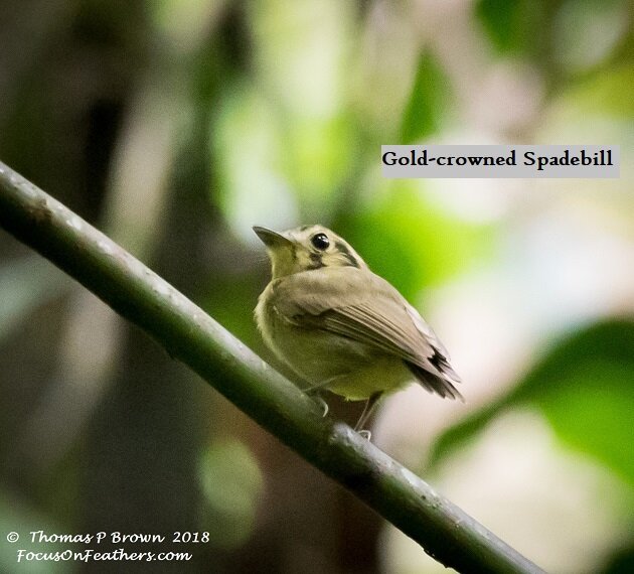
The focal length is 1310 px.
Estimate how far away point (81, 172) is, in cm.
41.6
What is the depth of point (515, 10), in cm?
43.6
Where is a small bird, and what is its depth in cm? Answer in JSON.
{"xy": [344, 322], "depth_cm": 36.0}
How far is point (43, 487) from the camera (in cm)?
39.7
